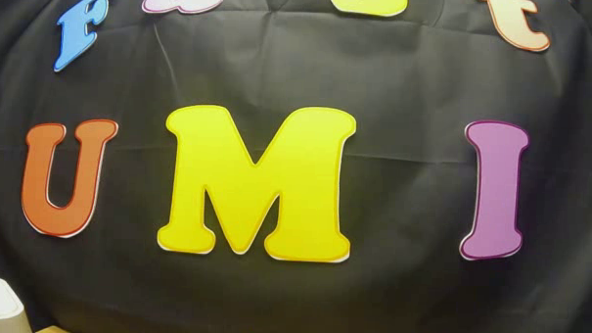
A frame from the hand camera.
[request] Estimate the camera's range to pixel (212, 79).
(A) 89.9 centimeters
(B) 134.2 centimeters
(C) 60.2 centimeters
[reply] C
[request] Give me the range from the camera to pixel (371, 127).
(A) 56.2 centimeters
(B) 25.6 centimeters
[reply] A
[request] Of pixel (524, 190) and pixel (462, 47), which sits deeper in the scene?
(A) pixel (524, 190)
(B) pixel (462, 47)
[reply] B
[request] Depth reading at pixel (252, 184)?
(A) 219.4 centimeters
(B) 53.9 centimeters
(C) 26.8 centimeters
(D) 108.8 centimeters
[reply] B
[request] Compute the depth of pixel (147, 234) in camera coordinates.
(A) 37.5 centimeters
(B) 53.2 centimeters
[reply] B
